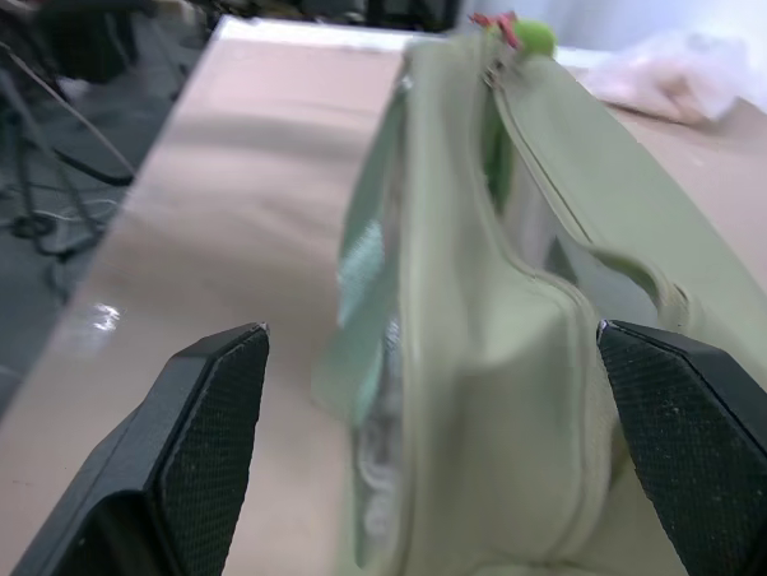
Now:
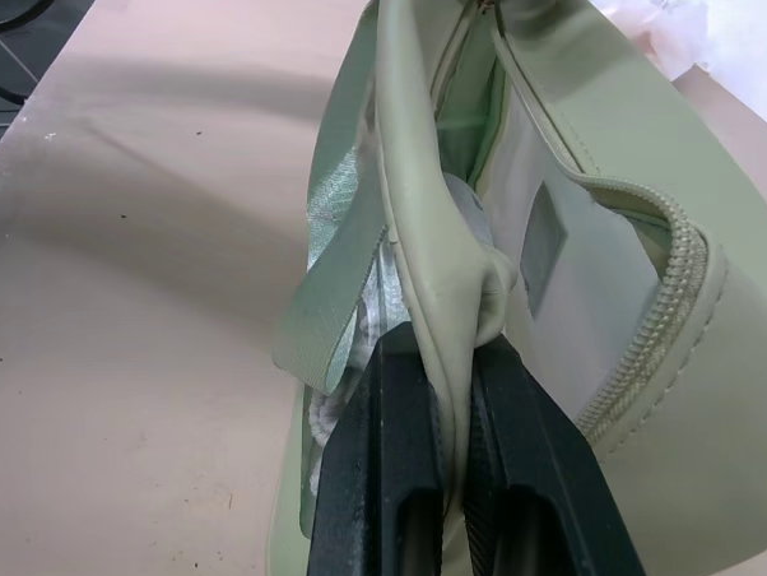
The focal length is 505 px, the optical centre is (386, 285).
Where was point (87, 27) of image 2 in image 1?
[174, 123]
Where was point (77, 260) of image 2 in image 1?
[172, 322]
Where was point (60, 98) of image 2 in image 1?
[155, 186]
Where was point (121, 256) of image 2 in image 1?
[207, 317]
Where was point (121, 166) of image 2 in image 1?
[205, 240]
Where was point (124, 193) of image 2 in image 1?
[208, 263]
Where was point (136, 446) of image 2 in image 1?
hidden
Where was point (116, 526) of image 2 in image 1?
hidden
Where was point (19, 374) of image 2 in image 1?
hidden
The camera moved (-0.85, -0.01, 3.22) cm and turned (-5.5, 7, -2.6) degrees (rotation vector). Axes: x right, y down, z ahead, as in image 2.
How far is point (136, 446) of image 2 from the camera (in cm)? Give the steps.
Same point in image 1: hidden, so can't triangulate
Depth by eye ≈ 19.1 cm
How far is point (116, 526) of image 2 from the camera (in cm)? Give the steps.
Same point in image 1: hidden, so can't triangulate
Depth by eye ≈ 17.2 cm
